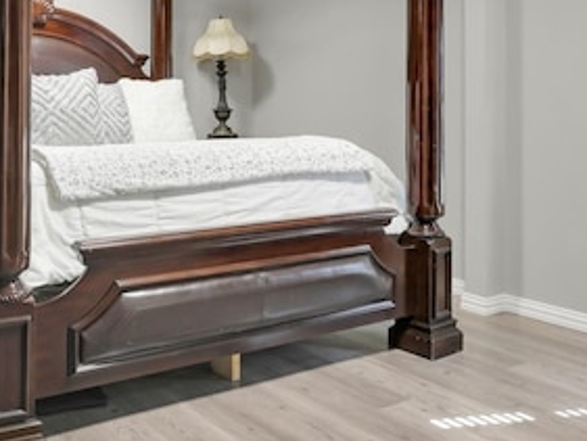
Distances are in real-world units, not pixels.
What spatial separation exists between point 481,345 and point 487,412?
794 mm

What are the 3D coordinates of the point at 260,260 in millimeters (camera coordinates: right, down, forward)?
(-142, 149, 3014)

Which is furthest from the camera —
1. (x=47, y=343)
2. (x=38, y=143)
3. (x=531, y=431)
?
(x=38, y=143)

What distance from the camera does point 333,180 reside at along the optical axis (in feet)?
10.9

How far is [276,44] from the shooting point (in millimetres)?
5464

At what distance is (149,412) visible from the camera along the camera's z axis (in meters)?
2.79

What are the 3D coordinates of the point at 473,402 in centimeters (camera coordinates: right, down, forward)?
(63, 65, 307)

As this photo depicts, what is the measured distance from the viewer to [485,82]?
13.4 feet

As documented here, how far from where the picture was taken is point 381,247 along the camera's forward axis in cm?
345

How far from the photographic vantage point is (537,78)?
4.05 metres

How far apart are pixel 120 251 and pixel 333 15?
2965 millimetres

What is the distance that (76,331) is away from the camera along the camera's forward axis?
2.48m

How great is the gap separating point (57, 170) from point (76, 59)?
8.02 ft

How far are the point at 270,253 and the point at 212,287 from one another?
1.04 feet

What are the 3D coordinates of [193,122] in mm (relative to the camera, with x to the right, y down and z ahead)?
(-735, -719, 5407)

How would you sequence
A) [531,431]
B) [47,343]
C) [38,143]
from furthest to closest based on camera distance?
[38,143] > [531,431] > [47,343]

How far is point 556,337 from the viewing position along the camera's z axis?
3939mm

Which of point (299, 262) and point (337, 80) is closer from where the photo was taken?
point (299, 262)

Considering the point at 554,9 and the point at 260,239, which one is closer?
the point at 260,239

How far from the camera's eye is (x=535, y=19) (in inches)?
157

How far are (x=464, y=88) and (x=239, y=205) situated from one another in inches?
74.0

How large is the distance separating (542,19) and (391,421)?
2.25 meters
